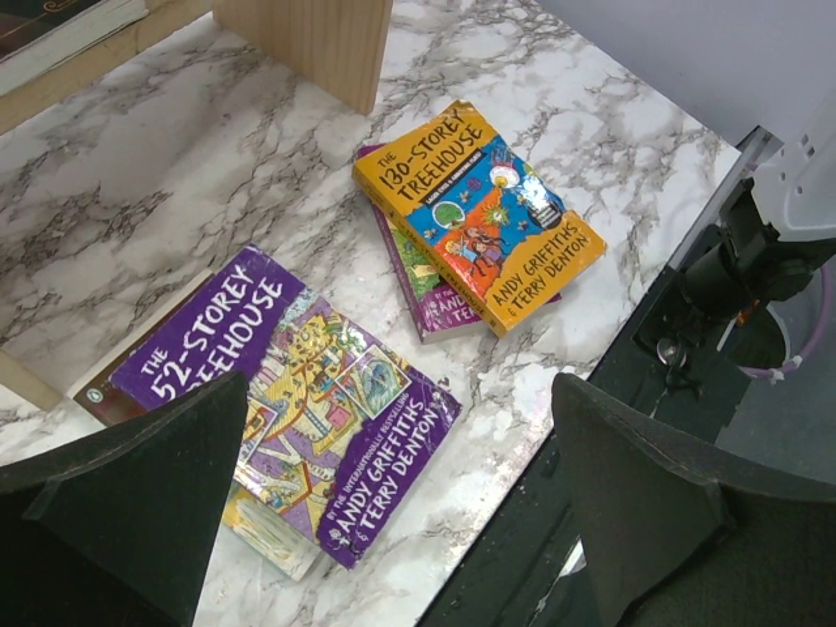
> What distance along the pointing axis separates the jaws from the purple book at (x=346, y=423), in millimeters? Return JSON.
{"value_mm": 85}
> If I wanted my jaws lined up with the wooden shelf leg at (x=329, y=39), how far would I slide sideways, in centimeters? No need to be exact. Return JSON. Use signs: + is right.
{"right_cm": -8}
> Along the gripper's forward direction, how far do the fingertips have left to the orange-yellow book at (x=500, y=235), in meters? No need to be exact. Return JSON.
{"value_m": 0.26}
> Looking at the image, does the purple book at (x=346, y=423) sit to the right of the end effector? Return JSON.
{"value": false}
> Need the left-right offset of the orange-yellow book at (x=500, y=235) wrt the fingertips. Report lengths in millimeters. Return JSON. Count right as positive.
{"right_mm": 75}
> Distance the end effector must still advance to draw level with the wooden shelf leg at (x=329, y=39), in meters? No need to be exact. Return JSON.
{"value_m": 0.43}
